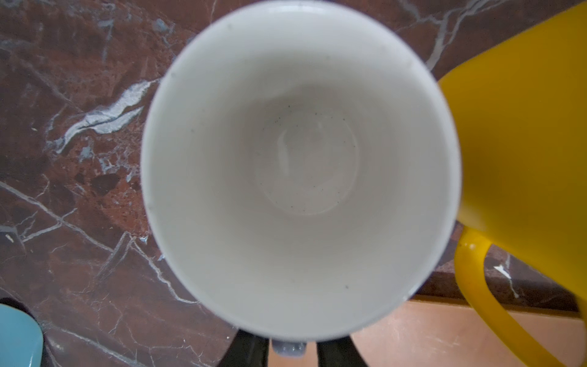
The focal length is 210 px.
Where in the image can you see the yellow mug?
(520, 127)

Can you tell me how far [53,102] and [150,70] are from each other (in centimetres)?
8.6

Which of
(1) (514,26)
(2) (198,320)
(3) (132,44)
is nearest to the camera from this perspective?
(1) (514,26)

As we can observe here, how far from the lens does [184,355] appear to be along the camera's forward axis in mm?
189

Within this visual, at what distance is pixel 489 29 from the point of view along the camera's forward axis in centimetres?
11.3

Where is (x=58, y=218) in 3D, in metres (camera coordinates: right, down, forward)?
(-0.202, 0.029, 0.177)

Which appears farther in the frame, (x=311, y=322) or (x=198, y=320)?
(x=198, y=320)

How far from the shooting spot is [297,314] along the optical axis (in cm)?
6.7

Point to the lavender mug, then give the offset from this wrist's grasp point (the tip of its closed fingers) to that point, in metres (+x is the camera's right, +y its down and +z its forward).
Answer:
(298,165), offset (0.005, -0.061, 0.041)

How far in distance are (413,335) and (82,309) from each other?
0.292m

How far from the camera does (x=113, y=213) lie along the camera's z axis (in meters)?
0.169

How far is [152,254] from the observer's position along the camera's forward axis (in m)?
0.172

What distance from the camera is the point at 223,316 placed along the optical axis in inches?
2.51

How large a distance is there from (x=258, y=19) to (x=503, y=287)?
0.204 meters

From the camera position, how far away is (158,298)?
0.180 metres

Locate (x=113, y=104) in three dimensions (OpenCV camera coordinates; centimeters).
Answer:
(-13.1, -5.4, 15.0)

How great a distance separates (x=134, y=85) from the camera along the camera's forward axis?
5.73 inches

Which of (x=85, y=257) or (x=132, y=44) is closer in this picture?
(x=132, y=44)

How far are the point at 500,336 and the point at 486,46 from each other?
13.6 centimetres
